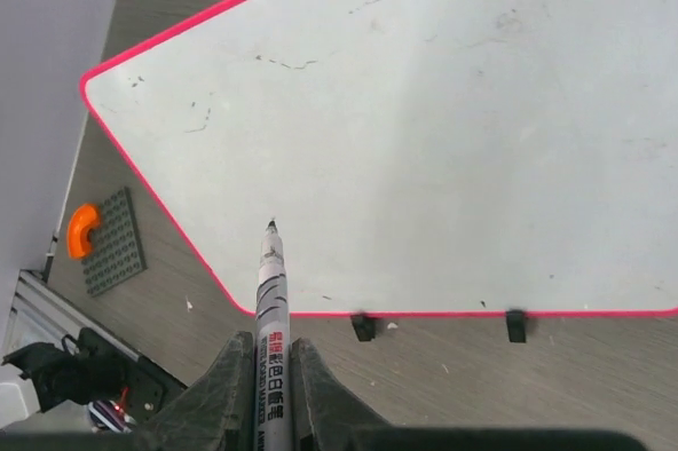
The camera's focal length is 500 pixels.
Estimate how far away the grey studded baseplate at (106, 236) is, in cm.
77.5
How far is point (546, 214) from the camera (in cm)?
32.7
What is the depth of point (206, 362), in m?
0.635
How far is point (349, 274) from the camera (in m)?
0.450
